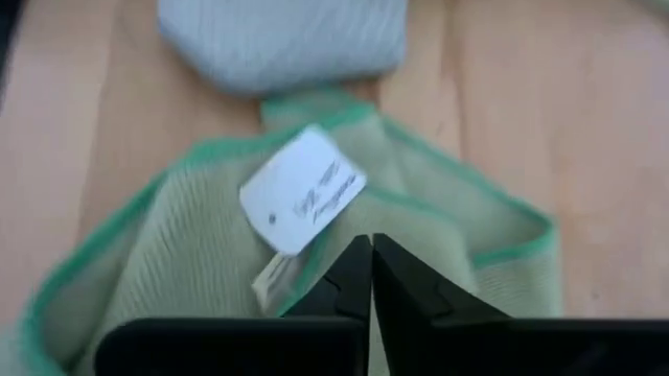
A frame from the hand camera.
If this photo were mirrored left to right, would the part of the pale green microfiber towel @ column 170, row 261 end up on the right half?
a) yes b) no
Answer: a
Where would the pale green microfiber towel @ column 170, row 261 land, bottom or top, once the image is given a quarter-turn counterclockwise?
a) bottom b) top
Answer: a
